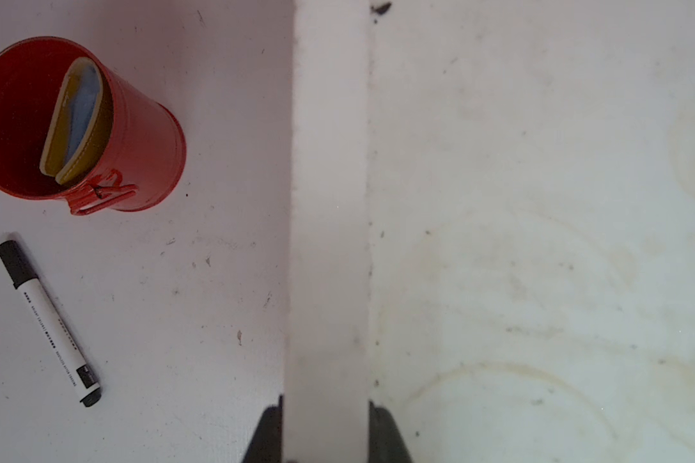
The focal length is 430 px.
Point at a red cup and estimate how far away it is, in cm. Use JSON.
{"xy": [133, 176], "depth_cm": 29.5}
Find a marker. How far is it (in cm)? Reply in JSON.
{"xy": [26, 282], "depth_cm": 35.7}
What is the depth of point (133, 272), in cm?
35.9
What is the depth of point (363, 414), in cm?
6.9
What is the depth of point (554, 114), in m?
0.112
